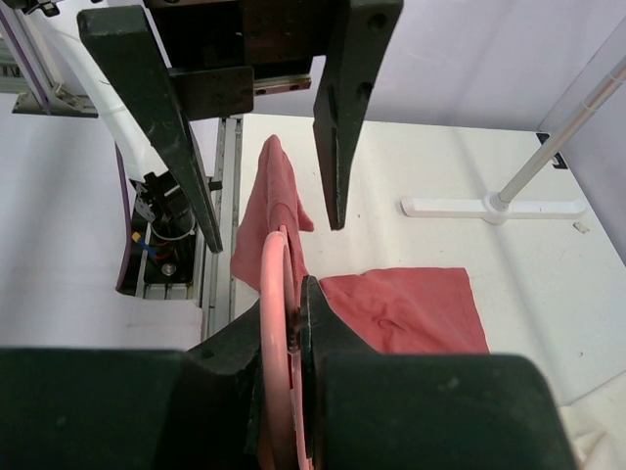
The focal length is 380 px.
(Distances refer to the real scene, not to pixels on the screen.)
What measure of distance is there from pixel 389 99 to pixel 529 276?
0.45 m

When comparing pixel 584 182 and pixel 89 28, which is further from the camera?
pixel 584 182

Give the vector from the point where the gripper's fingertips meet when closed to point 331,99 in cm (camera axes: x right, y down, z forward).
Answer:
(1.5, -8.5, 3.5)

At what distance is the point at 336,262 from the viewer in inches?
24.35

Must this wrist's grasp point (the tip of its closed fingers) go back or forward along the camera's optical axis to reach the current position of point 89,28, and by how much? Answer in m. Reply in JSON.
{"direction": "back", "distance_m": 0.026}

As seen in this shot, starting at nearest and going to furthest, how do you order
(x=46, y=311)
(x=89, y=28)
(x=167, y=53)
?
(x=89, y=28) → (x=167, y=53) → (x=46, y=311)

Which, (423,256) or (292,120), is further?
(292,120)

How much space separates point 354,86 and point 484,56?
0.72 meters

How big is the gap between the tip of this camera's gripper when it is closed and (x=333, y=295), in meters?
0.43

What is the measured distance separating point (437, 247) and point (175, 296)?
1.424 ft

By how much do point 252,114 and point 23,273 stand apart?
486 millimetres

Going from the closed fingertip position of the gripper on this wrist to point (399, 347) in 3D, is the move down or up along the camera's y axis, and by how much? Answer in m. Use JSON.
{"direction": "down", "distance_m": 0.134}

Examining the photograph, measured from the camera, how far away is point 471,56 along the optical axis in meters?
0.74

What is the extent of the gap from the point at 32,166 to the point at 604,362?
0.98 meters

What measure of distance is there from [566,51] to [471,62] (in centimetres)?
18.7

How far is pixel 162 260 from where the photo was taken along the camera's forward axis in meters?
0.57

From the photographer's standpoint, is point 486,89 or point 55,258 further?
point 486,89

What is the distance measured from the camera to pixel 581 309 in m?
0.63

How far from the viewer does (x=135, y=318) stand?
1.722 ft

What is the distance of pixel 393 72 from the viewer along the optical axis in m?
0.76

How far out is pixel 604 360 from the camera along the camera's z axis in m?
0.58

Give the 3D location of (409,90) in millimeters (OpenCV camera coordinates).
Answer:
(200, -313, 796)

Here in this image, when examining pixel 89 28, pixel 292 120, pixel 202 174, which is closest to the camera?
pixel 89 28

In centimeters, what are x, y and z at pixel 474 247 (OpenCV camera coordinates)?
(28.5, 1.1, 67.3)

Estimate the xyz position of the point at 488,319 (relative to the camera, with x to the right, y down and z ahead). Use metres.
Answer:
(0.275, 0.124, 0.598)

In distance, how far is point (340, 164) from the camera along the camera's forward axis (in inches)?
7.72

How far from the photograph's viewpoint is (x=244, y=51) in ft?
0.56
